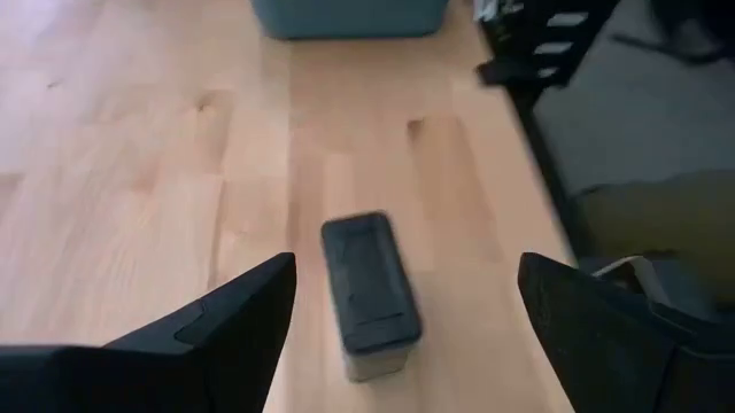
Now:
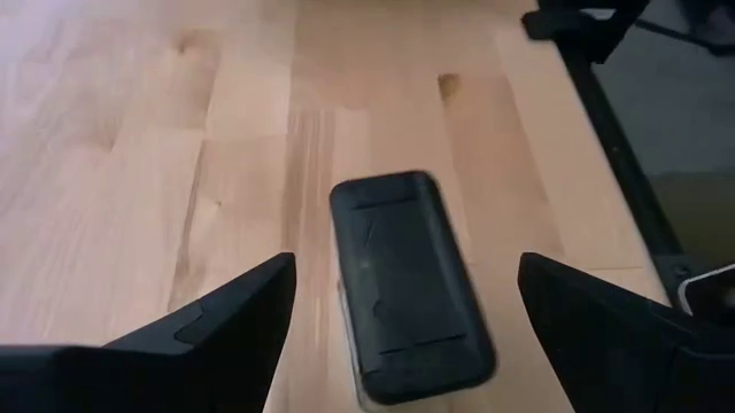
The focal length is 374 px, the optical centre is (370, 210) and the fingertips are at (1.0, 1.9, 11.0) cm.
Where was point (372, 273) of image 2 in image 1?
[347, 278]
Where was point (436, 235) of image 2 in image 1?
[388, 252]
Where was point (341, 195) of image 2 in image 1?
[328, 230]
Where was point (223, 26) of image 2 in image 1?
[233, 86]
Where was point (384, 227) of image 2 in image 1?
[354, 249]
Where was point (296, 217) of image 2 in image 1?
[298, 242]
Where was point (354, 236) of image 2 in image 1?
[337, 256]
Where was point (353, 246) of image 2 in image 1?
[336, 262]
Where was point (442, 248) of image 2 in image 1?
[391, 260]
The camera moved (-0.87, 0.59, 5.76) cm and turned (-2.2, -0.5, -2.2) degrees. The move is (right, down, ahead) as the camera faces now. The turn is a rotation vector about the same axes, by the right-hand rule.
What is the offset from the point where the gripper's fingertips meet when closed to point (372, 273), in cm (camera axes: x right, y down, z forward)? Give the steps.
Match in image 1: (347, 278)
Lens distortion: small
With the camera's turn undone = (347, 278) rotated by (2.2, 0.5, 2.2) degrees = (348, 262)
Parallax in x = 348 - 372 = -24 px
Pixels from centre = 348 - 370 = -22 px
Depth = (focal length * move right - pixels from centre * move ahead) / parallax = (374 * (-0.87) - (-22) * 5.76) / (-24) = (-325.38 - (-126.72)) / (-24) = -198.66 / (-24) = 8.3 cm
Right of the camera = (x - centre x) * depth / focal length = (372 - 370) * 8.3 / 374 = 0.0 cm
Down from the camera = (y - centre y) * depth / focal length = (273 - 210) * 8.3 / 374 = 1.4 cm
From the fingertips = (right, down, depth) - fingertips = (0.0, 1.4, 8.3) - (1.0, 1.9, 11.0) = (-1.0, -0.5, -2.7) cm
If I closed now, would that point be between the fingertips? maybe
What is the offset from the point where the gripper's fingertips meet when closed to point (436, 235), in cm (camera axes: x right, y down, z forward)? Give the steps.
Match in image 1: (388, 252)
Lens distortion: small
With the camera's turn undone = (388, 252) rotated by (2.2, 0.5, 2.2) degrees = (390, 238)
Parallax in x = 390 - 436 = -46 px
Pixels from centre = 390 - 370 = 20 px
Depth = (focal length * move right - pixels from centre * move ahead) / parallax = (374 * (-0.87) - 20 * 5.76) / (-46) = (-325.38 - 115.2) / (-46) = -440.58 / (-46) = 9.6 cm
Right of the camera = (x - centre x) * depth / focal length = (436 - 370) * 9.6 / 374 = 1.7 cm
Down from the camera = (y - centre y) * depth / focal length = (235 - 210) * 9.6 / 374 = 0.6 cm
From the fingertips = (right, down, depth) - fingertips = (1.7, 0.6, 9.6) - (1.0, 1.9, 11.0) = (0.7, -1.3, -1.4) cm
If I closed now, would that point be between the fingertips? maybe
